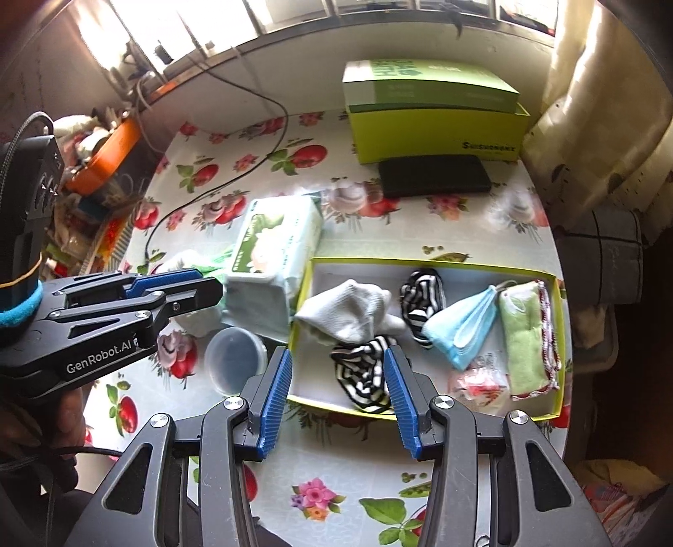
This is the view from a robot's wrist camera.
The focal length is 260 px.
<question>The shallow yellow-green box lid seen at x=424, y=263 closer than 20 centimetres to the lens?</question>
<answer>nope</answer>
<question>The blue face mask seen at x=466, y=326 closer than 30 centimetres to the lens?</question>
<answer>yep</answer>
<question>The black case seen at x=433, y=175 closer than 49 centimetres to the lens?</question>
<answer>yep</answer>
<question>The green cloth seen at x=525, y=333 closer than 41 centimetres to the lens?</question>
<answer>yep</answer>
